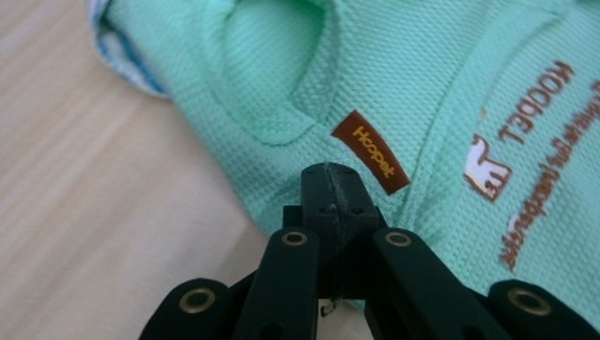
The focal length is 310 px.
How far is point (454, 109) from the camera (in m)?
0.10
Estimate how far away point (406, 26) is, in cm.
10.9
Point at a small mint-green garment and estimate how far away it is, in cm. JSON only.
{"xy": [467, 75], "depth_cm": 10.6}
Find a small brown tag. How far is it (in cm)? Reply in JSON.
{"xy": [355, 131], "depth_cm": 9.9}
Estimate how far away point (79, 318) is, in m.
0.11
